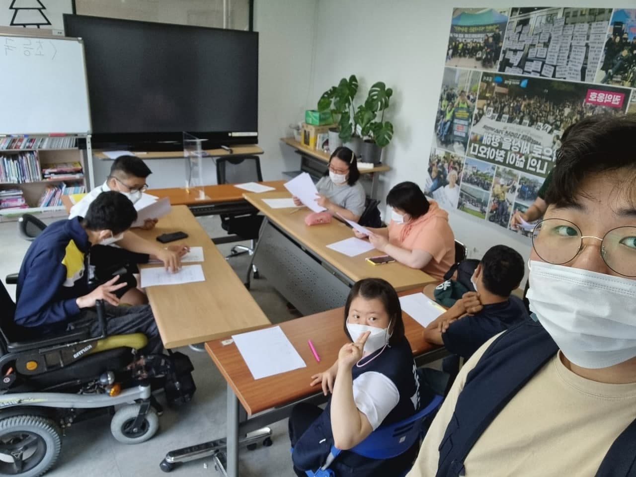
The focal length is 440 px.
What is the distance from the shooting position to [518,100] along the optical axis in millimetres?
3438

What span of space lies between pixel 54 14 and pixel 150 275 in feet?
11.8

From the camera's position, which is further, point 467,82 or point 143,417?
point 467,82

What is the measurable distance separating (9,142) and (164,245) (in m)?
2.81

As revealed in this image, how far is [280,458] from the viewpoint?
2.10 m

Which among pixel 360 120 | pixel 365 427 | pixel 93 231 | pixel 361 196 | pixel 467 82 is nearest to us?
pixel 365 427

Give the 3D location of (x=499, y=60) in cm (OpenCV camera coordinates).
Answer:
(145, -142, 354)

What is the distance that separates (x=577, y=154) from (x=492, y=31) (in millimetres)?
3450

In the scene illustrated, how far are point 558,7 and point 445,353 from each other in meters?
2.71

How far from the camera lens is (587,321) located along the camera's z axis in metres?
0.66

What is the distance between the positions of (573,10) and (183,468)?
368 cm

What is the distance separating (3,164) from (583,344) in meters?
5.01

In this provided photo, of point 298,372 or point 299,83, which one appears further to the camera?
point 299,83

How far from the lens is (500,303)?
5.60ft

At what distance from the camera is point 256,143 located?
543 centimetres

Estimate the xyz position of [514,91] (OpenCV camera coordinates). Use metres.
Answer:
(1.53, -1.14, 3.46)

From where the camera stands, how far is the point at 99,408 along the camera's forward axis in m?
2.06

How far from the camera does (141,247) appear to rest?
237cm

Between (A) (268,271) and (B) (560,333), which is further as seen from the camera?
(A) (268,271)

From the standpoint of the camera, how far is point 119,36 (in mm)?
4297

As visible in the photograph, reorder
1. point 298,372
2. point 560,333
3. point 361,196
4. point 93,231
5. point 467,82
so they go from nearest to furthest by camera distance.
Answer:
point 560,333 < point 298,372 < point 93,231 < point 361,196 < point 467,82

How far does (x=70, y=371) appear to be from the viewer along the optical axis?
1876 millimetres

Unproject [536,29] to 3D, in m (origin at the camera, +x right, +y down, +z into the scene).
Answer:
(1.61, -1.54, 3.27)
